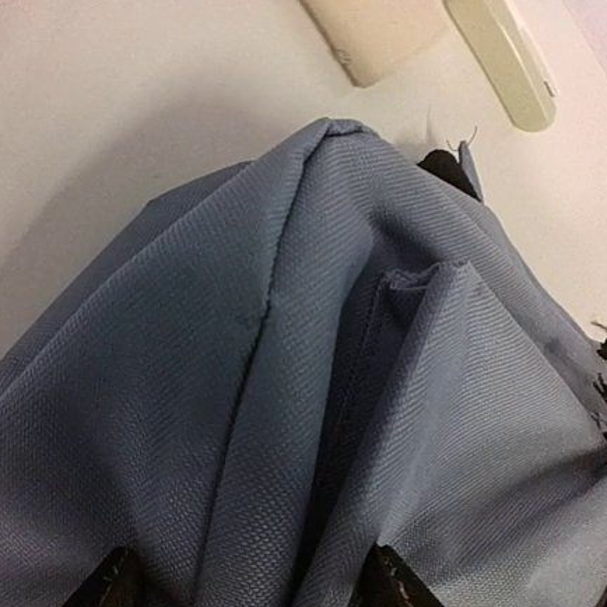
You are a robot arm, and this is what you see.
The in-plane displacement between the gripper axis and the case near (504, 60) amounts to 144 mm to the right and 130 mm up.
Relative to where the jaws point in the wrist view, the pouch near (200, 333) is 45 mm up.
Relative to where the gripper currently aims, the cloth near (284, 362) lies 4 mm to the right and 43 mm up.
